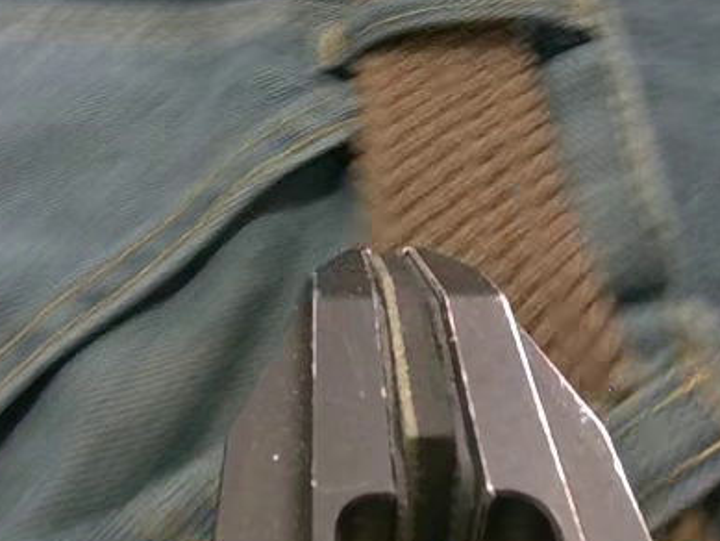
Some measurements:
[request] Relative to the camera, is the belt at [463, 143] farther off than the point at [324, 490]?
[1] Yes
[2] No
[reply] 1
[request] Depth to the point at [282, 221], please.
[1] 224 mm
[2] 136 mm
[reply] 2
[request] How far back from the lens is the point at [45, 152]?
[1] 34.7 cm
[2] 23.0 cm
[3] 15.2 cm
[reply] 3
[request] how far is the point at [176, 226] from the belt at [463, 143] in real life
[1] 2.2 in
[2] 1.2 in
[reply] 1
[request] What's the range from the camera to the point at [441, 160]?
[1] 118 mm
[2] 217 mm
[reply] 1
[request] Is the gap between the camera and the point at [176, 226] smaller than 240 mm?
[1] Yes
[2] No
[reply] 1
